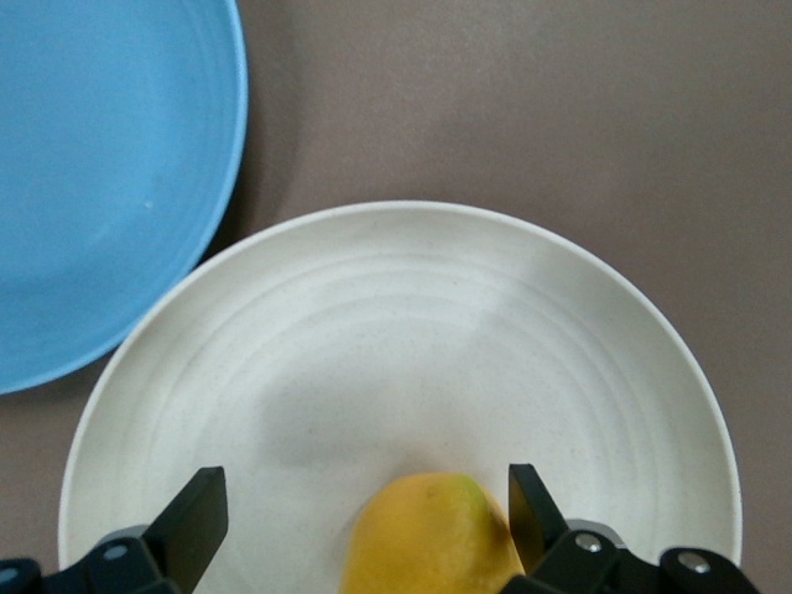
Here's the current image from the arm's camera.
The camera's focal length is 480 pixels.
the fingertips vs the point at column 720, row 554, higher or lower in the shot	Higher
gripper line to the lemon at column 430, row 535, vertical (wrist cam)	Down: 0.007 m
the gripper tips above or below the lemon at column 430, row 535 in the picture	Above
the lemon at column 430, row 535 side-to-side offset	Right: 0.020 m
